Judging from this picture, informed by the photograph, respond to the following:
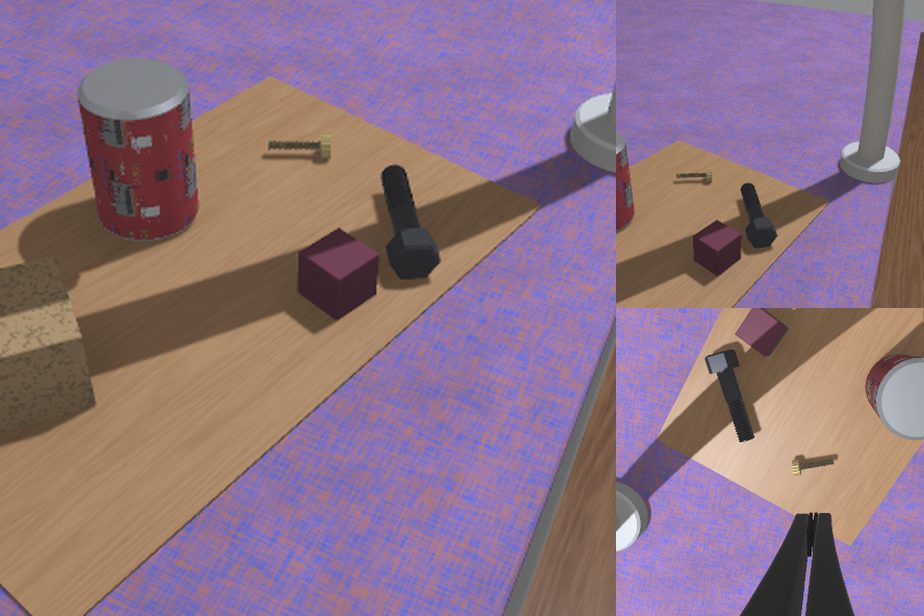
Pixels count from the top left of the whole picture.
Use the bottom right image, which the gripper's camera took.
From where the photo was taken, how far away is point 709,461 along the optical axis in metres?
0.469

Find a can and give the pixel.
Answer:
(912, 395)

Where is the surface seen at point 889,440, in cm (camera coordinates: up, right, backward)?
(2.6, 14.5, -42.4)

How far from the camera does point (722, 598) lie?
53.4cm

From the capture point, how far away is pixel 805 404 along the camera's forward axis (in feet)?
1.398

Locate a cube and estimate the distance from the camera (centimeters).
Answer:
(762, 330), 37.1 centimeters

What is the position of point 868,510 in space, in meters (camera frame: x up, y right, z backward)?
(-0.062, 0.126, -0.457)

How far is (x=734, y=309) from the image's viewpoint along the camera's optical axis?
40.5 centimetres

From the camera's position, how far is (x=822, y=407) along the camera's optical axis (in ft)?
1.391

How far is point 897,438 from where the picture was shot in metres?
0.421

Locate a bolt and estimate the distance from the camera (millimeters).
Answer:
(809, 465), 437 millimeters

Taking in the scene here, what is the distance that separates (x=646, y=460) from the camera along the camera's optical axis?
0.483 metres

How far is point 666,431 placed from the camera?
0.464 metres
